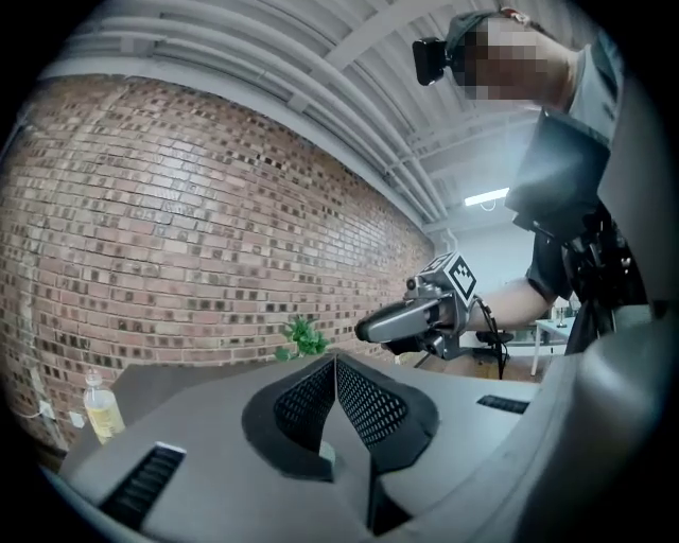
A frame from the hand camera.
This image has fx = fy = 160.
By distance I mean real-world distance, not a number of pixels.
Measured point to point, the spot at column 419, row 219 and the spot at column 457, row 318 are 303.7 centimetres apart.
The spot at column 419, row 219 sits 269.4 centimetres from the camera.
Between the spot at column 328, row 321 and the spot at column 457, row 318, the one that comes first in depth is the spot at column 457, row 318.
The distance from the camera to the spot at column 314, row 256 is 104.4 centimetres.
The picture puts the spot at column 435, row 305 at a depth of 20.0 centimetres.
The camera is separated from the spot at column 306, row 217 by 102.6 centimetres.
